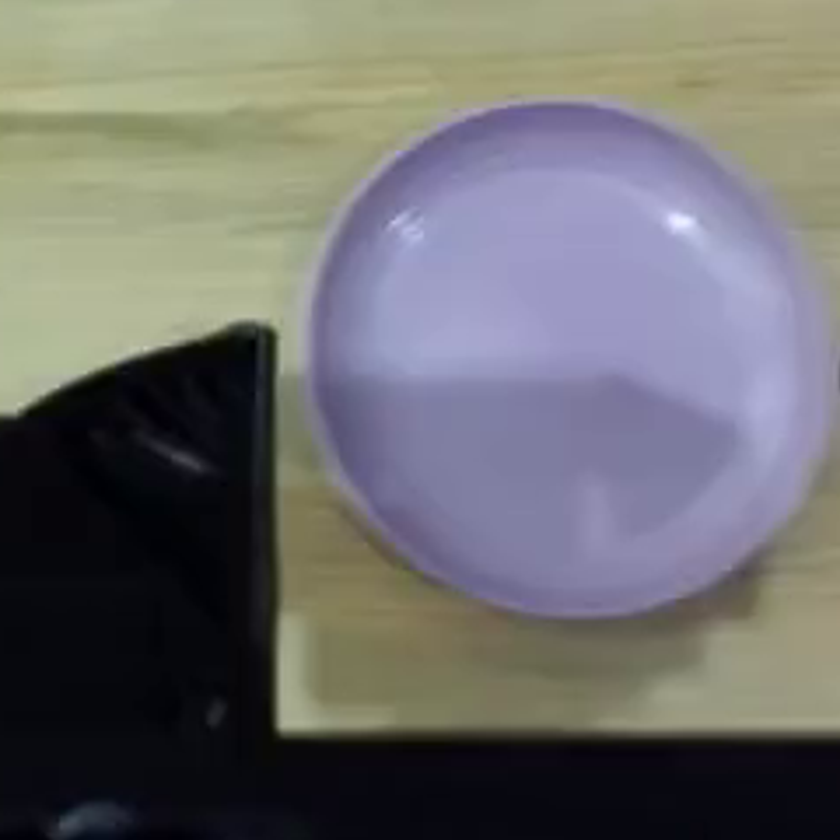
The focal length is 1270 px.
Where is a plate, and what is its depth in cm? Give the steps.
Pixel: (568, 309)
Opposite edges: (570, 103), (570, 614)
Size in the image = 614 - 103 = 511 px
Physical size ≈ 17.4 cm
Depth = focal length * physical size / size in the image = 1270 * 17.4 / 511 = 43.2 cm
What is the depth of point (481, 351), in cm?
44.7
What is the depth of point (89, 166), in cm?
47.3
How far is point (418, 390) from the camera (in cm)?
44.5
